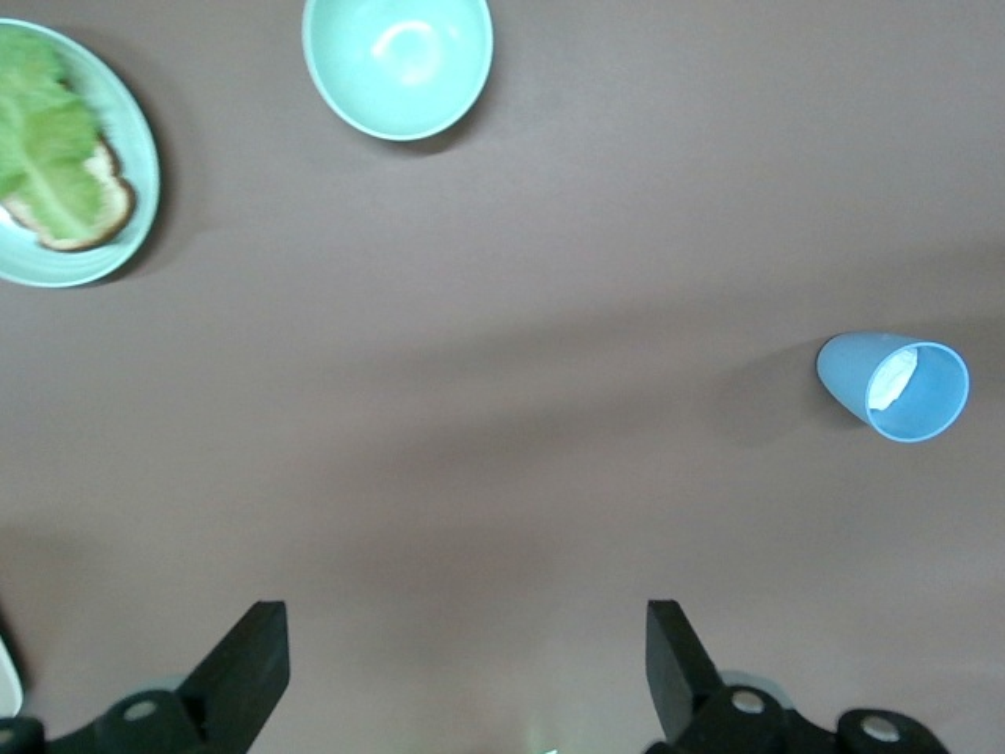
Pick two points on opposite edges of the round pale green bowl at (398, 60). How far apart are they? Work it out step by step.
True size ≈ 13.1 cm
Edges: (308, 71), (490, 71)
Size in the image = 490 - 308 = 182 px
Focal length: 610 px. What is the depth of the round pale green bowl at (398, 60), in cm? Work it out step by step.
Distance from the camera = focal length × true size / size in the image = 610 × 13.1 / 182 = 43.9 cm
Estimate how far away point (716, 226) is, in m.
0.516
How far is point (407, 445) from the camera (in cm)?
56.9
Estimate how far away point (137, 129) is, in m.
0.482
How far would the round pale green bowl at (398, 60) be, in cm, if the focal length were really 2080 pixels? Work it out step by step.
Distance from the camera = focal length × true size / size in the image = 2080 × 13.1 / 182 = 149.7 cm
